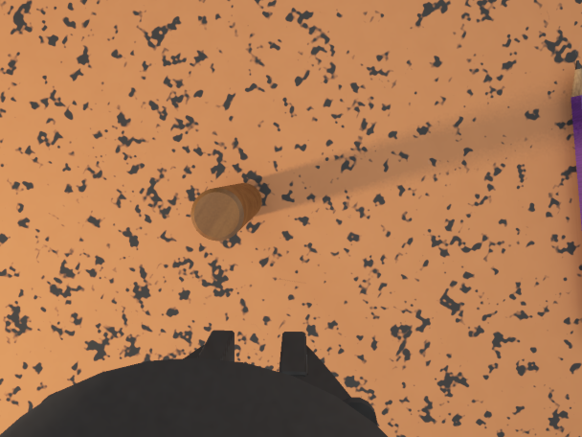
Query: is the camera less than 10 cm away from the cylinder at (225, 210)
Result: No
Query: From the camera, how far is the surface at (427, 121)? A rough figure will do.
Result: 24 cm, roughly.
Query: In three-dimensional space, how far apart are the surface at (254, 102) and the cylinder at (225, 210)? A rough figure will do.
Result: The distance is about 10 cm.
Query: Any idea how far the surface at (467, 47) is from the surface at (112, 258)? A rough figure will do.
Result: That's roughly 22 cm.
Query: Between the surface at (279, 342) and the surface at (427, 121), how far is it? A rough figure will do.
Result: That's roughly 14 cm.
